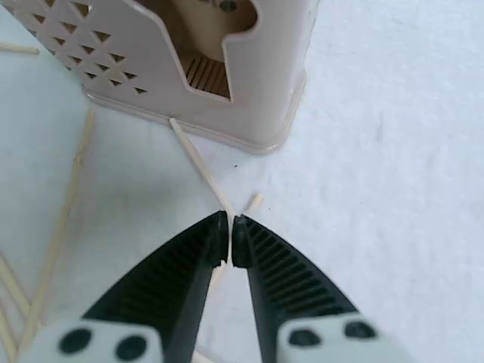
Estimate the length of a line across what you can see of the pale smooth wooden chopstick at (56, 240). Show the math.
Actual size ≈ 14.9 cm
Endpoints: (25, 348), (95, 110)
Apparent size = sqrt((95 - 25)^2 + (348 - 110)^2) = 248 px
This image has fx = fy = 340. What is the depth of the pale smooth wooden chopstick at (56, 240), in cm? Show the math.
Depth = focal length * actual size / apparent size = 340 * 14.9 / 248 = 20.4 cm
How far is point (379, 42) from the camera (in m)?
0.236
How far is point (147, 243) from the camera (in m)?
0.205
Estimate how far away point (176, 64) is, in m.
0.152
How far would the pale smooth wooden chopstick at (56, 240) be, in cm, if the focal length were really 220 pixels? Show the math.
Depth = focal length * actual size / apparent size = 220 * 14.9 / 248 = 13.2 cm
